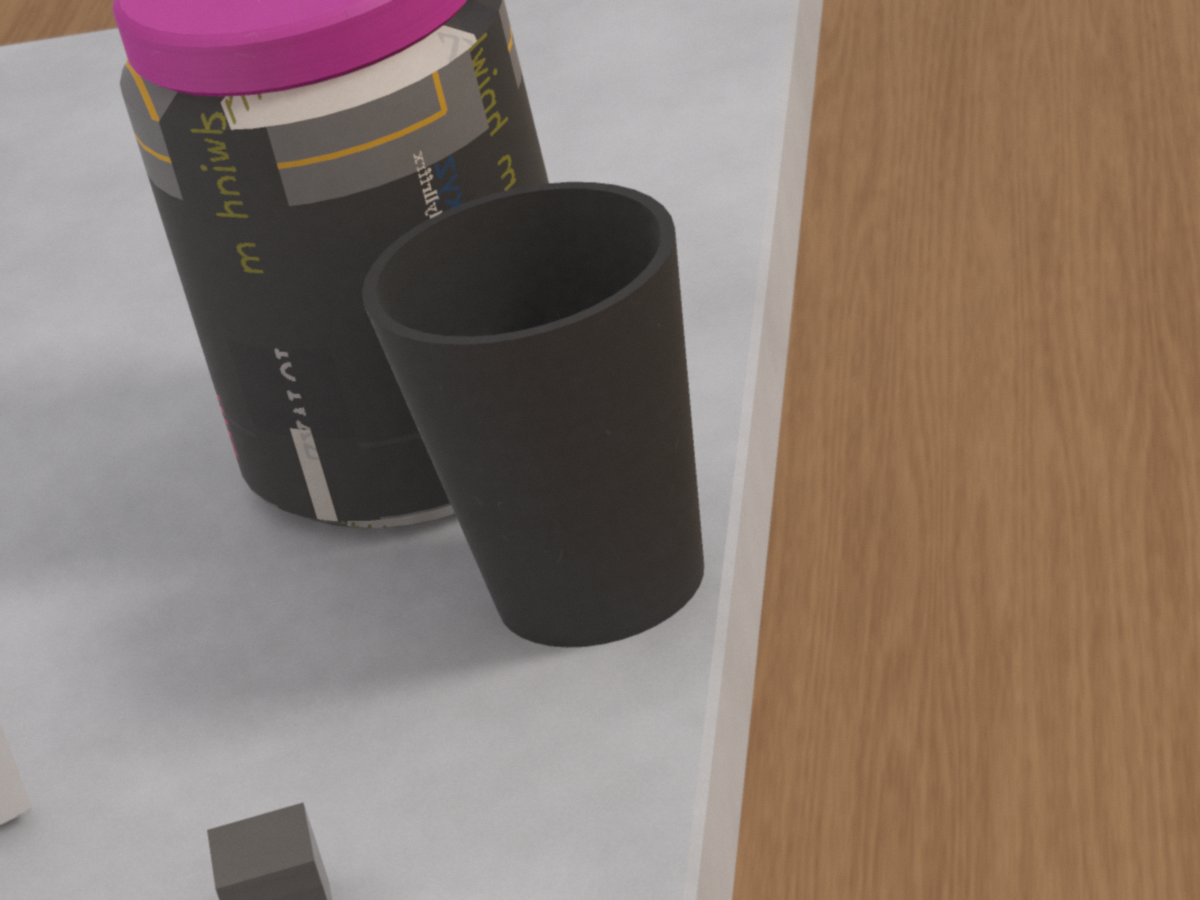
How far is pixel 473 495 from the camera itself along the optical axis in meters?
0.703

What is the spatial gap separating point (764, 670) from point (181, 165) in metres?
1.298

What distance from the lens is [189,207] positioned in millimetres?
743

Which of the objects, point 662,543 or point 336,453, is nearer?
point 662,543

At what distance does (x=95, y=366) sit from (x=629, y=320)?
0.796 feet

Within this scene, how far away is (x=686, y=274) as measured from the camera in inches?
33.59

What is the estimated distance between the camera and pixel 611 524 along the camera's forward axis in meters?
0.702

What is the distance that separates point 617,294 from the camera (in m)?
0.677

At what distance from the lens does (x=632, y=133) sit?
92.8 cm

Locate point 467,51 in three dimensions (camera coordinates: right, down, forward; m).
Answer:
(-0.029, -0.087, 0.732)

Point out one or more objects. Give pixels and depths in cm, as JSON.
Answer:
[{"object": "cup", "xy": [553, 402], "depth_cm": 68.0}]

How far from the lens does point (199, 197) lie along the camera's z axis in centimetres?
73.8

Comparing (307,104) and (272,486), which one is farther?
(272,486)

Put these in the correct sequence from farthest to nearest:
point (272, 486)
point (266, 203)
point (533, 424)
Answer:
point (272, 486) > point (266, 203) > point (533, 424)

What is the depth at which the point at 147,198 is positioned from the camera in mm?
959

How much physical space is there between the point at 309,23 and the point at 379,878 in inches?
7.16

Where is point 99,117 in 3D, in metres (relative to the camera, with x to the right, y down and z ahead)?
(-0.151, -0.100, 1.014)

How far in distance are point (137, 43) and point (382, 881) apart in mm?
194
